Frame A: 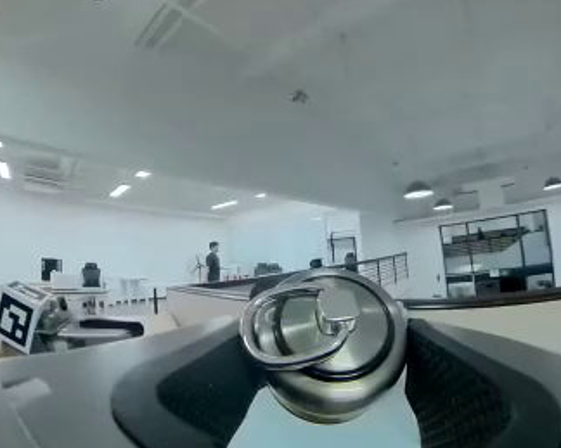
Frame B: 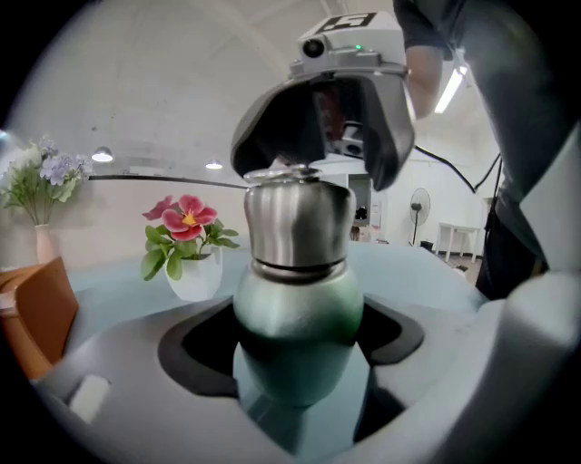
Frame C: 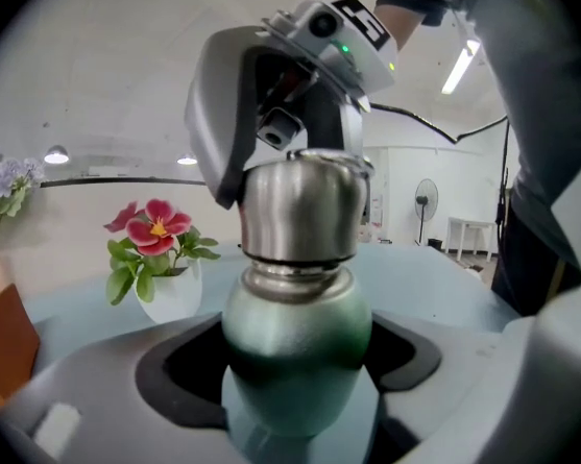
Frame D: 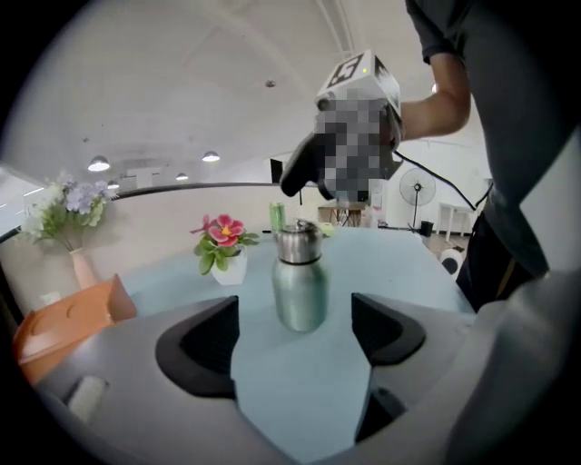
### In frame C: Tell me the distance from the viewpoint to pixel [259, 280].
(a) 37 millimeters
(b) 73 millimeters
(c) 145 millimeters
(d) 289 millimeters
(b) 73 millimeters

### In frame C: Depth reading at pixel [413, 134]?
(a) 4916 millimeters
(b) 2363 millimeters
(b) 2363 millimeters

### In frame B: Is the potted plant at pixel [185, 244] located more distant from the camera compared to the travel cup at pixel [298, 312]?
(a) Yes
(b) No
(a) Yes

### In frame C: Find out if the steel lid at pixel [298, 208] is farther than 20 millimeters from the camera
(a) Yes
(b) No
(a) Yes

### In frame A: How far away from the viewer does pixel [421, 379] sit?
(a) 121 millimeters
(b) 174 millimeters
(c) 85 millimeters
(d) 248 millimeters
(c) 85 millimeters

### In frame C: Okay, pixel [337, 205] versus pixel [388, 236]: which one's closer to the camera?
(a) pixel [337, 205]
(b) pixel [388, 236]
(a) pixel [337, 205]

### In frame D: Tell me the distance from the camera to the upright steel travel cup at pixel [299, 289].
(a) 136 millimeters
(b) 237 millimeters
(a) 136 millimeters

